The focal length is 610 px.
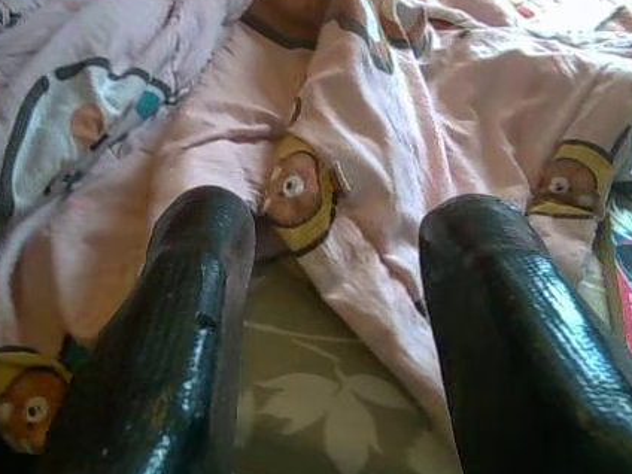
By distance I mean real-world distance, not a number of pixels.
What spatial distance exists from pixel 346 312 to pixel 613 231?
8.71 inches

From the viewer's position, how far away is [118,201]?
36.3 centimetres

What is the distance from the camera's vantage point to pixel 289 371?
0.35 metres

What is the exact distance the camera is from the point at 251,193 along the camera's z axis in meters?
0.34

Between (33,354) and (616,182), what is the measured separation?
425 mm

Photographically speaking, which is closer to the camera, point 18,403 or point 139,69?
point 18,403

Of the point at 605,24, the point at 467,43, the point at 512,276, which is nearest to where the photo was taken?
the point at 512,276

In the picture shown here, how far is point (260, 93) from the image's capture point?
42.2 centimetres

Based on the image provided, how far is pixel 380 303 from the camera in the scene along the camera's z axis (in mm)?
330

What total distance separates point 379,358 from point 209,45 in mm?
315

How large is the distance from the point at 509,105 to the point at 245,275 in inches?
15.95

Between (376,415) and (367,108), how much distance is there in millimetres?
179

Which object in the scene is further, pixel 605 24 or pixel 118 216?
pixel 605 24

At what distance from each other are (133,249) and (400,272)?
0.504 feet

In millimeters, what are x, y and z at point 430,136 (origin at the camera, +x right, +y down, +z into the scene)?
(80, -71, 421)

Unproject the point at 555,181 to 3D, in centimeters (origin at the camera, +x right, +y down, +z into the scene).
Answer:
(16.7, -4.0, 42.3)

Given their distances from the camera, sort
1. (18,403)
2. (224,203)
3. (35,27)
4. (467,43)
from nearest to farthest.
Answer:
(224,203), (18,403), (35,27), (467,43)

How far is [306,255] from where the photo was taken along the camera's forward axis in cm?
33.7

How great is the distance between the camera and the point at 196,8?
526 millimetres

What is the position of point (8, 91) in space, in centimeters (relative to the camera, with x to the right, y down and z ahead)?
(-19.8, -9.3, 37.0)

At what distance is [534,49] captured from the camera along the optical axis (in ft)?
1.51

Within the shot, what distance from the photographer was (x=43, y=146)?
0.37 metres
